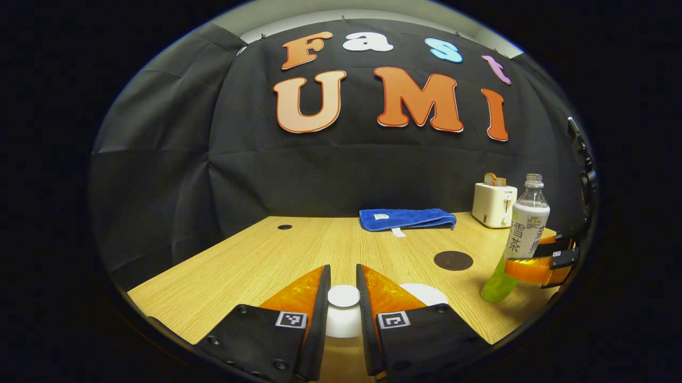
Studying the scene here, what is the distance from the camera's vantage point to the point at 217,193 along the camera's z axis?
60.0 cm

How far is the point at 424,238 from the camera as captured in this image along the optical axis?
0.47 metres

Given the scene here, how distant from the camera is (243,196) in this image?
0.67 meters

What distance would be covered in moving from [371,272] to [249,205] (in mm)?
714

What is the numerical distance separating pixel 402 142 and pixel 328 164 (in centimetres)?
30.3

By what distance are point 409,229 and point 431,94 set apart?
0.62 metres

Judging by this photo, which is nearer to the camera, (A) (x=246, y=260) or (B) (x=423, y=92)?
(A) (x=246, y=260)

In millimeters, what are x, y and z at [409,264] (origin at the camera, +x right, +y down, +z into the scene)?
(154, 180, 337)

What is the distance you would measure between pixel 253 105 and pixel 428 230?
92.7cm

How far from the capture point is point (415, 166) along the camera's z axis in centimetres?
61.1

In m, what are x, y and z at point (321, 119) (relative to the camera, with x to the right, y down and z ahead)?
(-0.080, -0.335, 0.612)

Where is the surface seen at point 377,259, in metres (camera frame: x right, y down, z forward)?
(0.085, 0.177, 0.373)

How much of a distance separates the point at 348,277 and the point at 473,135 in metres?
0.77

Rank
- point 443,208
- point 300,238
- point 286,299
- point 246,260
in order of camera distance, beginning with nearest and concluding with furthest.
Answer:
point 286,299
point 246,260
point 300,238
point 443,208

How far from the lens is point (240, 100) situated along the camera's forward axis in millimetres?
565

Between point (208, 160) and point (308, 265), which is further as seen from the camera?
point (208, 160)

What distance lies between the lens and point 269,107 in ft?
2.01

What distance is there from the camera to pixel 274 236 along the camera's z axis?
0.51 m

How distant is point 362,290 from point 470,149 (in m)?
0.76

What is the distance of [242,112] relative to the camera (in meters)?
0.58

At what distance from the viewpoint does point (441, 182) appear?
2.005ft

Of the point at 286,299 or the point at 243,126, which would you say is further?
the point at 243,126

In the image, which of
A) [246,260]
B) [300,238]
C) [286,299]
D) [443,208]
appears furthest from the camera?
[443,208]
